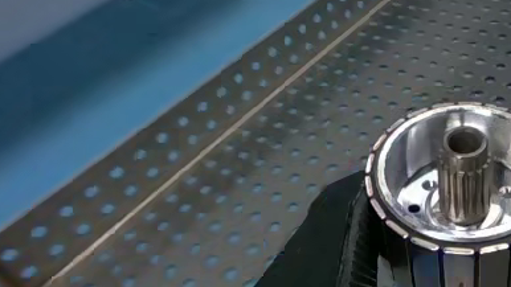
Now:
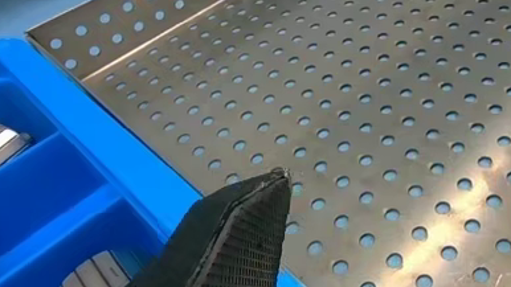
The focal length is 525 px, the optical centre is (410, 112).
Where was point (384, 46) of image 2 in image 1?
hidden
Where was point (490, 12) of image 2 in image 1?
hidden
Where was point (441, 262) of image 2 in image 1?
out of view
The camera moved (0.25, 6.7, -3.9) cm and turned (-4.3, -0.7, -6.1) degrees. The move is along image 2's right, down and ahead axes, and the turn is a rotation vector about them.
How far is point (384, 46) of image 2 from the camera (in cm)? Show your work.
Same point in image 1: hidden, so can't triangulate
Depth ≈ 31.3 cm
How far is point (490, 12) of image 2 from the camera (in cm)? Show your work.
Same point in image 1: hidden, so can't triangulate
Depth ≈ 32.8 cm
